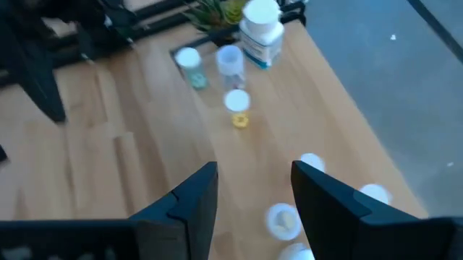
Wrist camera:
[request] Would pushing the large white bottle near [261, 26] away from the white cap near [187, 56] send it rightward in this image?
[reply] Yes
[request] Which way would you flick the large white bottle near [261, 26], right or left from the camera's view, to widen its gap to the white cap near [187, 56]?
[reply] Right
